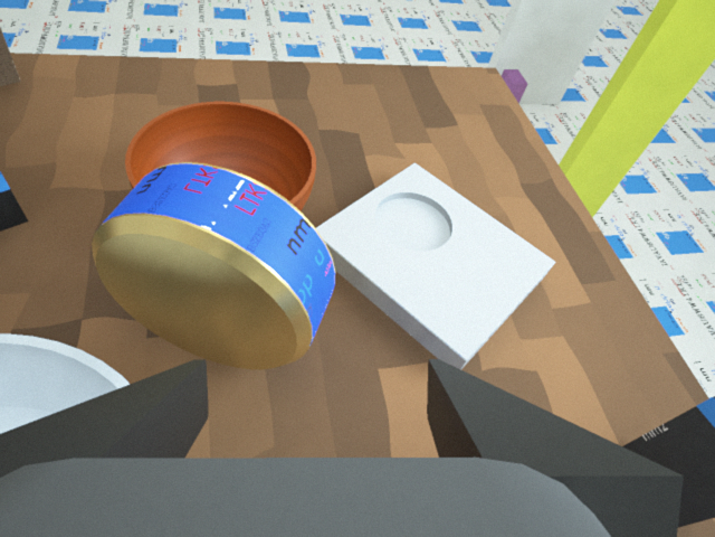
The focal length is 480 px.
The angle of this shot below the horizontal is 52 deg.
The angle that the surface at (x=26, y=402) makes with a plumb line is 47 deg.
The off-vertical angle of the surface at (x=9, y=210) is 0 deg.
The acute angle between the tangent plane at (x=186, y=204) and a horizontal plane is 6 deg.
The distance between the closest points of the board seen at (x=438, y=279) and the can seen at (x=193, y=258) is 3 centimeters.
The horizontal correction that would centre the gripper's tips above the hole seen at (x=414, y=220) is 13 centimeters.
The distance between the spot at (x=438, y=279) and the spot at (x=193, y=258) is 13 centimeters.
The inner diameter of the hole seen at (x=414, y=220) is 4 centimeters.
